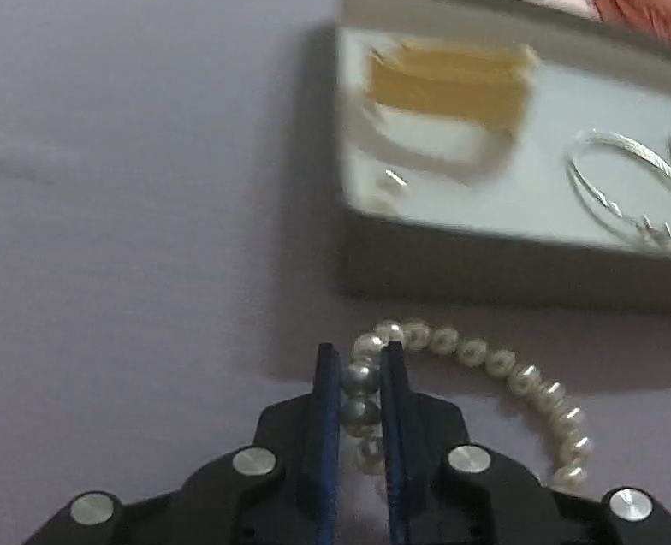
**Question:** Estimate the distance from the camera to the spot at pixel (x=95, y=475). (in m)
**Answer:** 0.116 meters

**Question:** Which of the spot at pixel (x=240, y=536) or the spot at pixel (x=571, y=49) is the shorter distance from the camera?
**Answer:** the spot at pixel (x=240, y=536)

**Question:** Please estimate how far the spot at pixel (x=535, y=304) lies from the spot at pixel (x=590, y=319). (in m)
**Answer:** 0.022 meters

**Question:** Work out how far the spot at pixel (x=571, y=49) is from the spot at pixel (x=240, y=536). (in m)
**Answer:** 0.328 meters

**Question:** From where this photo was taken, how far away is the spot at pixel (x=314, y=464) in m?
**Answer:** 0.077 meters

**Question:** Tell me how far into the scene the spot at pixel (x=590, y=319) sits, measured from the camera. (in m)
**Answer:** 0.167 meters

